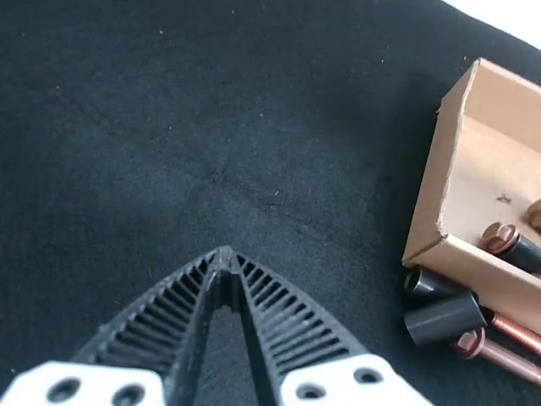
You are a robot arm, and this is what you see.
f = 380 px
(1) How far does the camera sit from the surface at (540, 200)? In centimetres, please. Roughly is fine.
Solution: Somewhere near 25 centimetres.
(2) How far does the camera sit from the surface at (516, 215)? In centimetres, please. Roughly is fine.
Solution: Somewhere near 25 centimetres.
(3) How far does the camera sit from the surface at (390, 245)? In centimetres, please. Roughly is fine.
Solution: Somewhere near 22 centimetres.
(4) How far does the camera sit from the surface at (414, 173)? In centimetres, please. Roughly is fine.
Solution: Somewhere near 26 centimetres.
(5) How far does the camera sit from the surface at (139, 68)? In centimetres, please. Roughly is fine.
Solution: Somewhere near 27 centimetres.
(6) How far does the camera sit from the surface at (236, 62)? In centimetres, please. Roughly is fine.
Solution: Somewhere near 29 centimetres.
